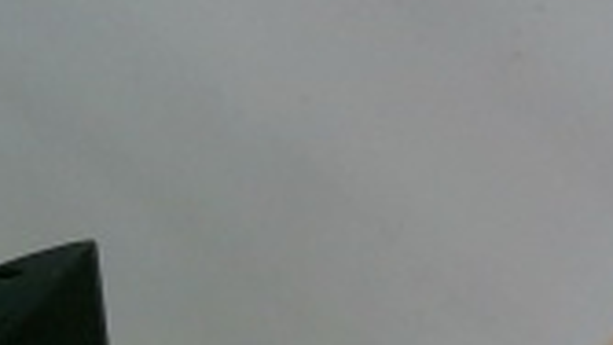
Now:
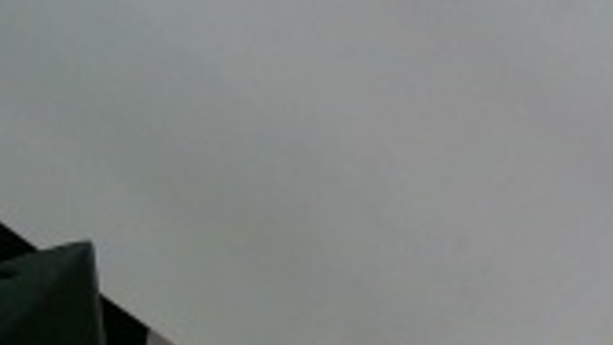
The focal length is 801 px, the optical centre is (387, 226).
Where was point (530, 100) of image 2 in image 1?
[482, 145]
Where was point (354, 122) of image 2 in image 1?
[311, 167]
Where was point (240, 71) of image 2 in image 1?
[200, 118]
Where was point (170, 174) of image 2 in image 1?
[134, 216]
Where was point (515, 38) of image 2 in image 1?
[467, 86]
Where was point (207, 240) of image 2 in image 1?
[170, 280]
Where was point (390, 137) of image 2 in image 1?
[347, 181]
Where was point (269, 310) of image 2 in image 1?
out of view
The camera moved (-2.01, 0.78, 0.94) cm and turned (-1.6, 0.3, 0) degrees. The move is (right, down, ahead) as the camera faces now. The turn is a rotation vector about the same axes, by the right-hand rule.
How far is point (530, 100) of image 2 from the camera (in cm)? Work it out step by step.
Same point in image 1: (482, 145)
Lens distortion: small
Without the rotation = (482, 145) rotated by (1.6, -0.3, 0) degrees = (478, 122)
Shift in x = 478 - 530 = -52 px
Pixels from centre = 478 - 387 = 91 px
Depth = (focal length * move right - pixels from centre * move ahead) / shift = (801 * (-2.01) - 91 * 0.94) / (-52) = (-1610.01 - 85.54) / (-52) = -1695.55 / (-52) = 32.6 cm
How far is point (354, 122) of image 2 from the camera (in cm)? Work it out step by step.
Same point in image 1: (311, 167)
Lens distortion: small
Without the rotation = (311, 167) rotated by (1.6, -0.3, 0) degrees = (307, 144)
Shift in x = 307 - 354 = -47 px
Pixels from centre = 307 - 387 = -80 px
Depth = (focal length * move right - pixels from centre * move ahead) / shift = (801 * (-2.01) - (-80) * 0.94) / (-47) = (-1610.01 - (-75.2)) / (-47) = -1534.81 / (-47) = 32.7 cm
